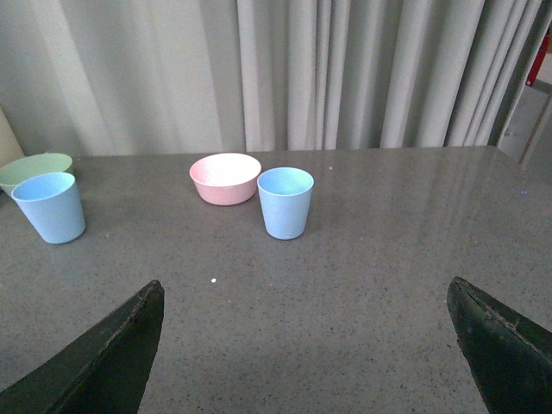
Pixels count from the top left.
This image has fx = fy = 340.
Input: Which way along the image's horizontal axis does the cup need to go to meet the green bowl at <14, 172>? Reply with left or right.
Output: left
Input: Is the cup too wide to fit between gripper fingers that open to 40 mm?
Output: yes
